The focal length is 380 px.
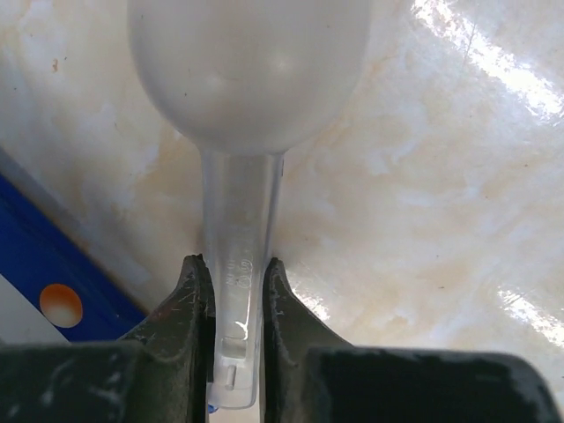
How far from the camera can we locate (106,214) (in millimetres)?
156

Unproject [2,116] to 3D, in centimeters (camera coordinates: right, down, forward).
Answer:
(-11.3, -3.8, 14.3)

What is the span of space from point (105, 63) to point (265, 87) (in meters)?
0.060

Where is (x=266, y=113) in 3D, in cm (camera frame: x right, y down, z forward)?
(-0.5, -3.1, 12.0)

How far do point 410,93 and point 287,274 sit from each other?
3.14 inches

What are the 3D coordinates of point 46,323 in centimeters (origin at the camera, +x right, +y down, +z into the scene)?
(-8.0, 3.8, 12.1)

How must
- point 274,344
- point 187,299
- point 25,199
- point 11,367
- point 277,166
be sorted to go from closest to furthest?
point 11,367
point 274,344
point 187,299
point 277,166
point 25,199

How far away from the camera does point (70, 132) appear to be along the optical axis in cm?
14.2

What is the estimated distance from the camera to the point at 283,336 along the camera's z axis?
7.8cm

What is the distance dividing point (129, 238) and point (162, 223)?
0.019m

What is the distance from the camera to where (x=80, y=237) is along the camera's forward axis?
0.537 ft

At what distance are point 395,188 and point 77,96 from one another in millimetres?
119

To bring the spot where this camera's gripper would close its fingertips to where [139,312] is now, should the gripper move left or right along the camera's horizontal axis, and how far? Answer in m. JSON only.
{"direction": "left", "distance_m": 0.051}

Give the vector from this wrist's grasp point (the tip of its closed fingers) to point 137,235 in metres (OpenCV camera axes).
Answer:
(-0.045, -0.011, 0.010)

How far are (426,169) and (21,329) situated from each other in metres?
0.140

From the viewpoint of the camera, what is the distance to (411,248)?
0.142 m

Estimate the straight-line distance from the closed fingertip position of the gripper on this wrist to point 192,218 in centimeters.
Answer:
2.7

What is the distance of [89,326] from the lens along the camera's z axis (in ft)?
0.455

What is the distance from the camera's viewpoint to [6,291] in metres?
0.116

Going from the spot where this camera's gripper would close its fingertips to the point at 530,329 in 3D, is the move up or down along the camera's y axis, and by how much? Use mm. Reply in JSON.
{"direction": "down", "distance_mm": 23}

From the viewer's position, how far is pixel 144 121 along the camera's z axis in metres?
0.136

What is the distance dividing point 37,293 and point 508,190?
0.162 metres

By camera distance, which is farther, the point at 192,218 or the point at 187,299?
the point at 192,218

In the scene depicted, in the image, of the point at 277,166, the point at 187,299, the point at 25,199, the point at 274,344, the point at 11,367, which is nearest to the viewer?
the point at 11,367

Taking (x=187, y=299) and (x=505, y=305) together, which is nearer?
(x=187, y=299)

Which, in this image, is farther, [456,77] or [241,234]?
[241,234]

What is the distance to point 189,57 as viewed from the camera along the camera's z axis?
11.6 cm
